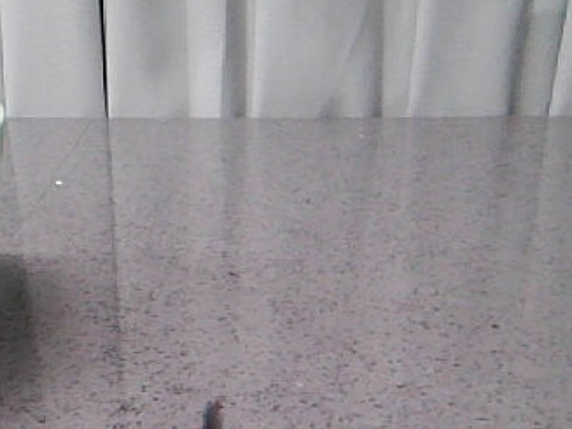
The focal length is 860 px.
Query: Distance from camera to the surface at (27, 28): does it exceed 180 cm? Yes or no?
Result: No
